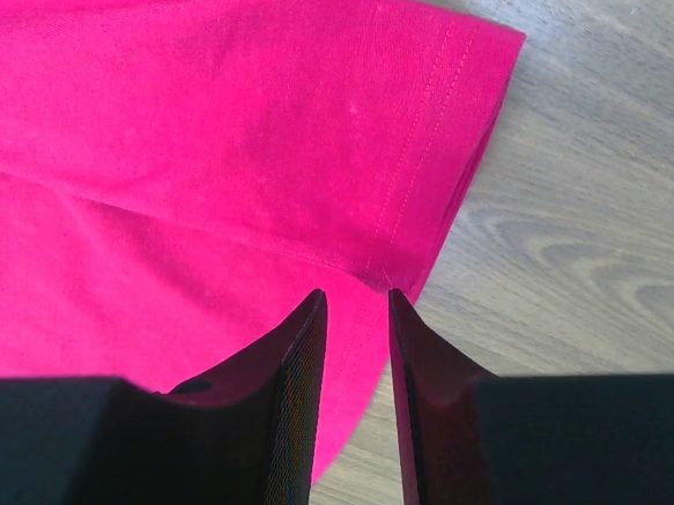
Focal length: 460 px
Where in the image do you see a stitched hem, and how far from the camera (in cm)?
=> (405,191), 17.4 centimeters
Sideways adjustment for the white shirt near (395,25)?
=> not found
